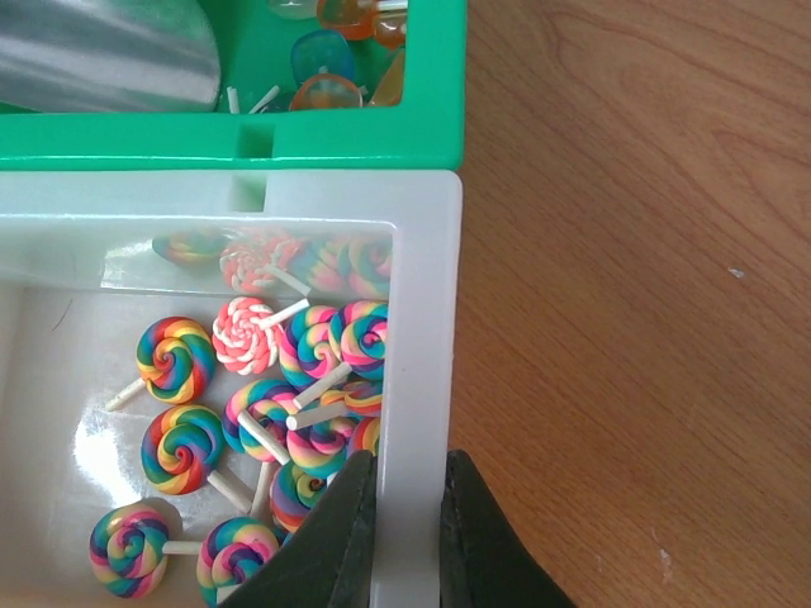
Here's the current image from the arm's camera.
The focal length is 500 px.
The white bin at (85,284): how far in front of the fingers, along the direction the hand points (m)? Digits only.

0.074

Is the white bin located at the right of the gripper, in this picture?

No.

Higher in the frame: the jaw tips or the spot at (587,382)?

The spot at (587,382).

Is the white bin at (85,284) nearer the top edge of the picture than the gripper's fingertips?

Yes.

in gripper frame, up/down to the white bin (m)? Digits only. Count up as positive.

0.008

